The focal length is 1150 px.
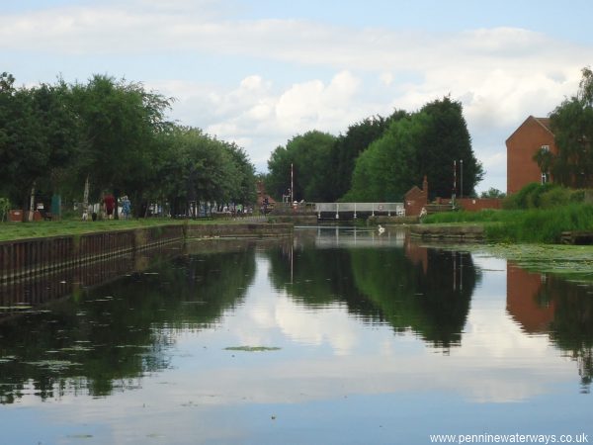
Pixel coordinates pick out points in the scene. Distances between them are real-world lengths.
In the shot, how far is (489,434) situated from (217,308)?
15.8 metres

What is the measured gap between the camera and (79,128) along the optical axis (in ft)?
259

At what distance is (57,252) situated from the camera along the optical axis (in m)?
41.9

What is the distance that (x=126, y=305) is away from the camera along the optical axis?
28.2 metres

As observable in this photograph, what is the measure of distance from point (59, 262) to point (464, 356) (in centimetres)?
2622

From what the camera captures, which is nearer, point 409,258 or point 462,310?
point 462,310

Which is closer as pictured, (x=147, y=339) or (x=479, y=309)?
(x=147, y=339)

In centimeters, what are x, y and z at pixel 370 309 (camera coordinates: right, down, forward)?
(173, 203, 2712)

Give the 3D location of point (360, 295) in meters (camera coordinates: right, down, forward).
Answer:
(1.73, 1.97, 31.38)

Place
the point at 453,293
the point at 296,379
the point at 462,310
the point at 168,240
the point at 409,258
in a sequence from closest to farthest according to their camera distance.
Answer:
the point at 296,379 → the point at 462,310 → the point at 453,293 → the point at 409,258 → the point at 168,240

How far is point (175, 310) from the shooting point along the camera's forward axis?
26.9 m

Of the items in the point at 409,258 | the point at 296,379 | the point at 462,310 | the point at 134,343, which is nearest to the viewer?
the point at 296,379

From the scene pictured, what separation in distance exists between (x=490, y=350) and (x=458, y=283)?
16.9m

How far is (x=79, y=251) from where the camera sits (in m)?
46.0

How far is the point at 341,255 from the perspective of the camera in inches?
2247

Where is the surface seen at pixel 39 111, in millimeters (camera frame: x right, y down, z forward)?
(-15908, -6870, 71312)

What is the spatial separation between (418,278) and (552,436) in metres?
26.6

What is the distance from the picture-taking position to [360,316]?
25156 mm

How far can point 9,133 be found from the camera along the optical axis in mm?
65938

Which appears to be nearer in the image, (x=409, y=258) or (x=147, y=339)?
(x=147, y=339)

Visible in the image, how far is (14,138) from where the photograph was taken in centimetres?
6462

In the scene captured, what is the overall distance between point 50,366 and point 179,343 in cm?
333

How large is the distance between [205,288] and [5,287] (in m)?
5.77
